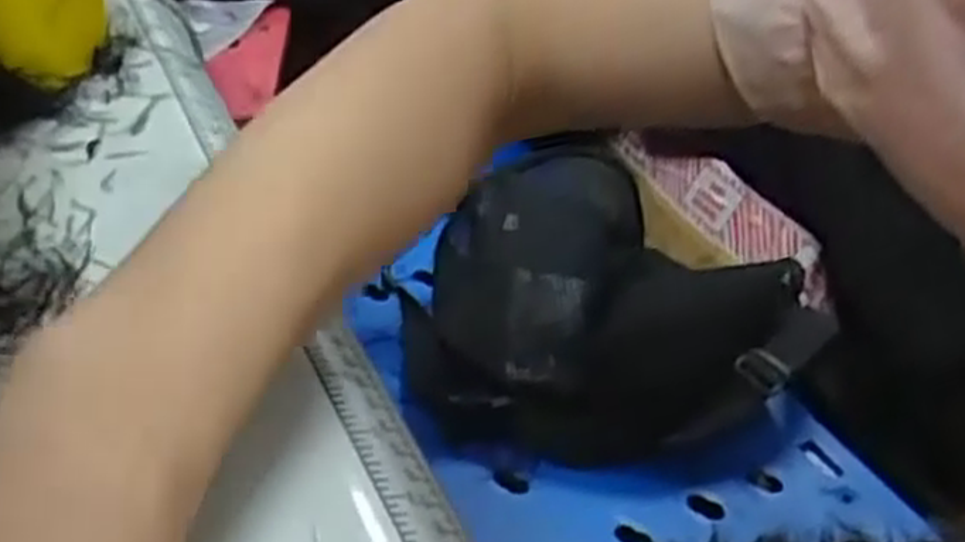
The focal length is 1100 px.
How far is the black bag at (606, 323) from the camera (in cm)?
73.6
